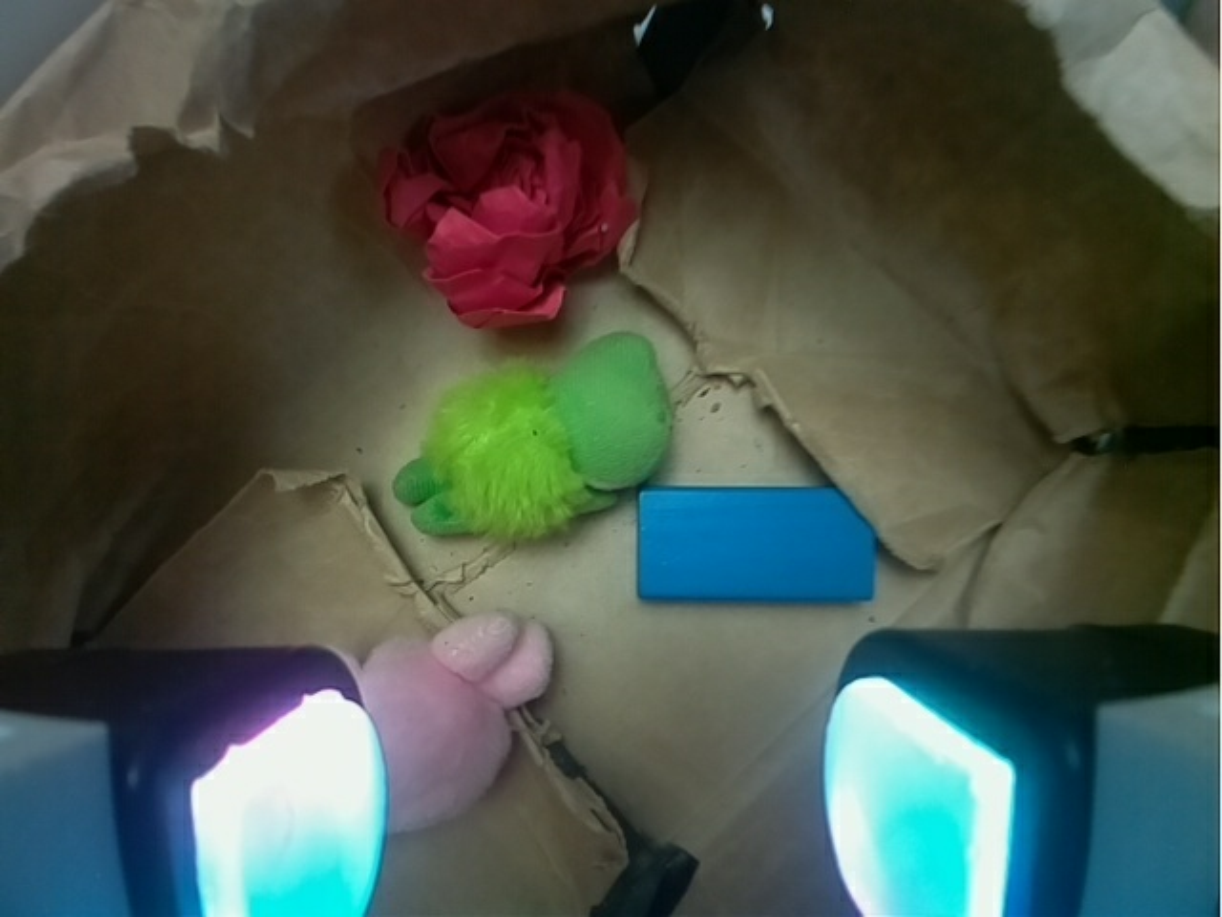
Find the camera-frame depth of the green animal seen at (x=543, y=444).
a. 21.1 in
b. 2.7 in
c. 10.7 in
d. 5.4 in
d
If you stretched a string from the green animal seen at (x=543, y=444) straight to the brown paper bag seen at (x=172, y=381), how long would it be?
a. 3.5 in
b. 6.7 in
a
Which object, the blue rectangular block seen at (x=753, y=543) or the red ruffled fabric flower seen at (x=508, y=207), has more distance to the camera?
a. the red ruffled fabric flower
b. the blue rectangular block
b
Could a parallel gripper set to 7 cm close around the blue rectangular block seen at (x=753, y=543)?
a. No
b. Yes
b
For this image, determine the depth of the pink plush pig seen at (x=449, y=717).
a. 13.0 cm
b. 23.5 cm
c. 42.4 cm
a
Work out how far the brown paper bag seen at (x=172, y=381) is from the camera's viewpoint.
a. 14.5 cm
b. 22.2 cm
a
